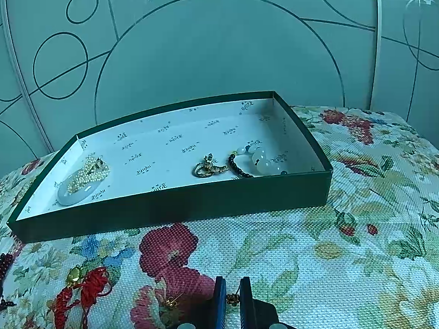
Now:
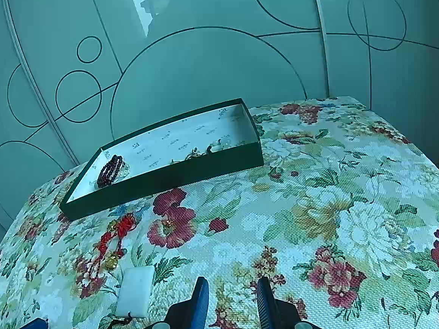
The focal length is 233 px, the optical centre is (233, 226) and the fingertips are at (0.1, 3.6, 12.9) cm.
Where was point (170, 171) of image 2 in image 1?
[176, 198]
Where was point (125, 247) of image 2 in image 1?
out of view
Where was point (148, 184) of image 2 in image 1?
[134, 212]
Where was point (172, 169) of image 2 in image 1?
[180, 195]
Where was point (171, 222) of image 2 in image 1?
[174, 301]
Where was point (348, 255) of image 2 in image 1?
out of view
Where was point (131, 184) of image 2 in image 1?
[108, 208]
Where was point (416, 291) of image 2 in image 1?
out of view
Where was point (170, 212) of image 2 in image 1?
[171, 276]
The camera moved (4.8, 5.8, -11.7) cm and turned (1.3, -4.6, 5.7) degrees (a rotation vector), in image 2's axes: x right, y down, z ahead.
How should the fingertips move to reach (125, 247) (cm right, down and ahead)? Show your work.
Same point in image 1: out of view, so can't triangulate
Depth by eye ≈ 25.0 cm
Right of the camera ≈ -12.5 cm
Down from the camera ≈ 2.4 cm
Offset = (right, down, depth) - fingertips = (-12.5, 2.4, 25.0) - (0.1, 3.6, 12.9) = (-12.6, -1.2, 12.1) cm
If I closed now, would that point be between the fingertips? no
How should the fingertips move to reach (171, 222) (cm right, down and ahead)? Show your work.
Same point in image 1: (174, 301)
Lens distortion: small
Without the rotation = (174, 301) rotated by (-1.3, 4.6, -5.7) degrees = (201, 310)
Parallax in y = 310 - 222 = 88 px
Pixels from centre = 310 - 226 = 84 px
Depth = (focal length * move down - pixels from centre * move ahead) / parallax = (233 * 5.8 - 84 * (-11.7)) / 88 = (1351.4 - (-982.8)) / 88 = 2334.2 / 88 = 26.5 cm
Right of the camera ≈ -7.2 cm
Down from the camera ≈ -0.4 cm
Offset = (right, down, depth) - fingertips = (-7.2, -0.4, 26.5) - (0.1, 3.6, 12.9) = (-7.3, -4.0, 13.6) cm
If I closed now, would that point be between the fingertips? no
